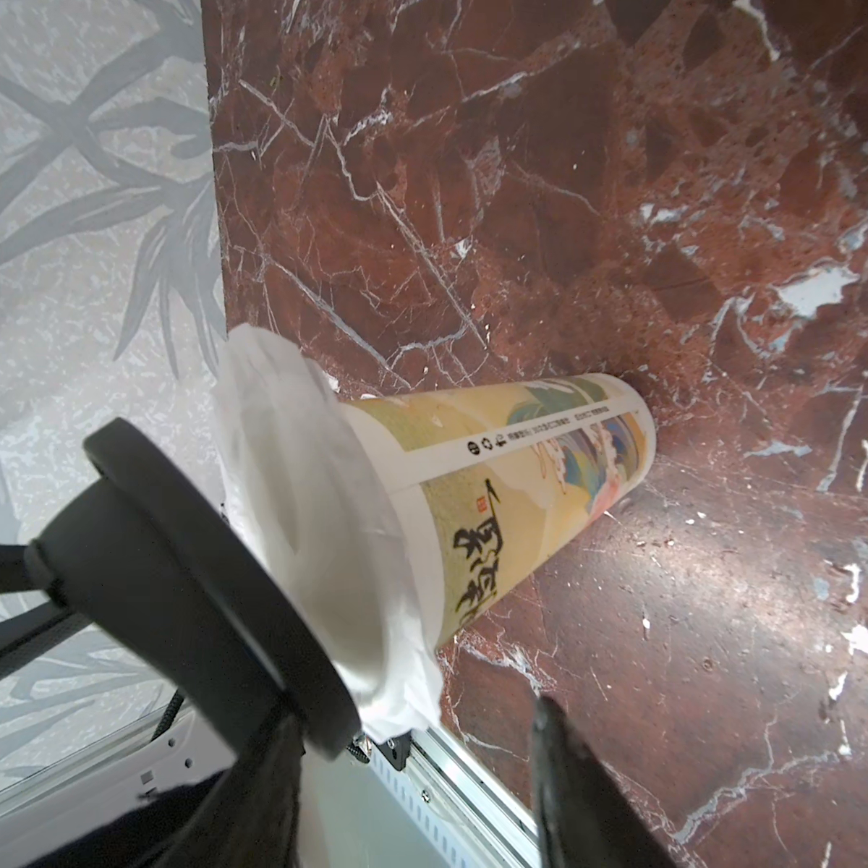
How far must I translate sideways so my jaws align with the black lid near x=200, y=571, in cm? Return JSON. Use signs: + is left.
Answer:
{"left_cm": 4}
